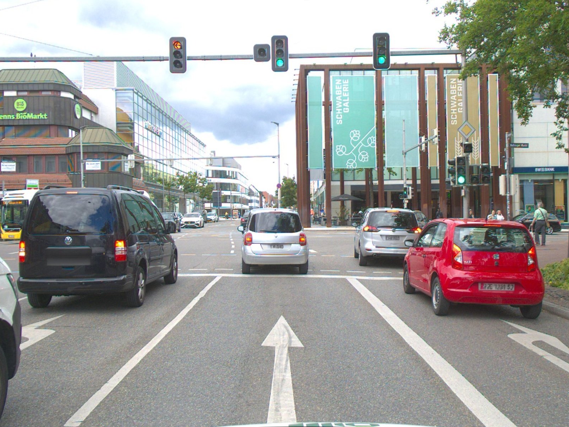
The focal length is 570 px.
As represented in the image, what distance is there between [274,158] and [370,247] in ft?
106

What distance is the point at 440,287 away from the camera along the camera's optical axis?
895cm

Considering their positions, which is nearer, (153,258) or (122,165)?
(153,258)

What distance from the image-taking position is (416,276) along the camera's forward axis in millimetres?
10519

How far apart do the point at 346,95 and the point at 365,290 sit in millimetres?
37866

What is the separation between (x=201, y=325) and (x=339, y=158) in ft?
133

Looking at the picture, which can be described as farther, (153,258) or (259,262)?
(259,262)

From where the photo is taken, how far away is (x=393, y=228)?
16091 mm

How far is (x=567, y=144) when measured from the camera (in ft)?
49.0

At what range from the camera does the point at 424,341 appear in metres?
6.92

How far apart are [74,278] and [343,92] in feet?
135

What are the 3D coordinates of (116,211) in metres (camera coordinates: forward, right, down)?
(8.69, -2.51, -0.03)

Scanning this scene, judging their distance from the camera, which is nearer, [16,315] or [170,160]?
[16,315]

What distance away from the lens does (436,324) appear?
799cm

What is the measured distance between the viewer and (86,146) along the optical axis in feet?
180

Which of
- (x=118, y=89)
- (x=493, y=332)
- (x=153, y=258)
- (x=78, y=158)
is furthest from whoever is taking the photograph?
(x=118, y=89)

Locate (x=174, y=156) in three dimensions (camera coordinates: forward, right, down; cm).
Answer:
(4827, -922, -453)

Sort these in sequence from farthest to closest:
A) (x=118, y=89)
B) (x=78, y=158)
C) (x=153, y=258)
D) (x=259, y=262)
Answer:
(x=118, y=89) > (x=78, y=158) > (x=259, y=262) > (x=153, y=258)

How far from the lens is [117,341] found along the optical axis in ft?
22.0

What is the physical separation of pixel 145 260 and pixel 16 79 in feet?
194

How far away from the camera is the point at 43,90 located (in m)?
61.0

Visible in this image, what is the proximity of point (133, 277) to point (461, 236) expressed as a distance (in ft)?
16.6

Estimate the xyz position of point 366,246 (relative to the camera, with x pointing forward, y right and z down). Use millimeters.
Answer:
(16361, 2350, 889)
